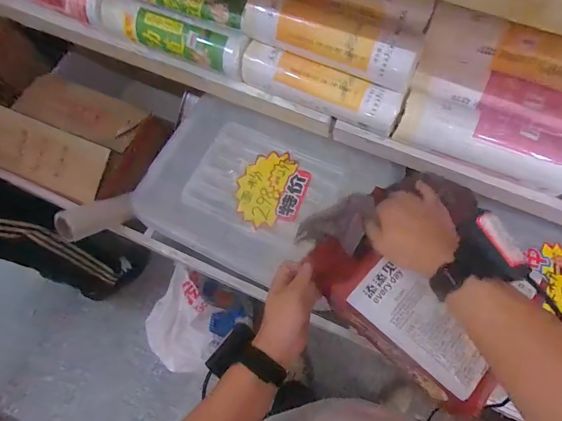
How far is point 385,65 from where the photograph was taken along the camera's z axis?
1.403ft

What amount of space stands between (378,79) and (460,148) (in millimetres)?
144

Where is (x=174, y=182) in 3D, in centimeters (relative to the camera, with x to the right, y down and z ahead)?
(-19.3, -5.0, 65.0)

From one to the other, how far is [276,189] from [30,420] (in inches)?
53.62

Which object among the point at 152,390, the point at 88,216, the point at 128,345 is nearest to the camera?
the point at 88,216

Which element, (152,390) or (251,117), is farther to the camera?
(152,390)

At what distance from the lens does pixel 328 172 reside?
2.003 ft

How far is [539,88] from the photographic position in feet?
1.400

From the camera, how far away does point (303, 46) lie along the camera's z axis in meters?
0.456

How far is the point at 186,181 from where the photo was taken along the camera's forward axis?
654 millimetres

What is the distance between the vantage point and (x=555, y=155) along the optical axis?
0.413 meters

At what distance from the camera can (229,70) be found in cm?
53.8

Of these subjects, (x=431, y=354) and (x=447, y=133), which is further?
(x=447, y=133)

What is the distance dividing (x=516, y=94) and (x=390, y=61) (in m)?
0.181

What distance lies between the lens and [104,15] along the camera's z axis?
1.885ft

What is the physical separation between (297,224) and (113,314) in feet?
3.897

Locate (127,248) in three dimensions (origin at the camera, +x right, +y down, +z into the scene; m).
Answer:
(-0.593, 0.151, 1.385)

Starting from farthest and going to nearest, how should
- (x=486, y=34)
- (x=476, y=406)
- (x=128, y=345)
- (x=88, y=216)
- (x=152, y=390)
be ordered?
(x=128, y=345) > (x=152, y=390) > (x=88, y=216) > (x=486, y=34) > (x=476, y=406)

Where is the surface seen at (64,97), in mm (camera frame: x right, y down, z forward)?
(-469, -245, 802)

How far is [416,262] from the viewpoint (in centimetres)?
41.6

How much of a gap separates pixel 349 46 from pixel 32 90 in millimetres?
709

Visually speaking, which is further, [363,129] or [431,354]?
[363,129]

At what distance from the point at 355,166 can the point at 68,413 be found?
1446 mm
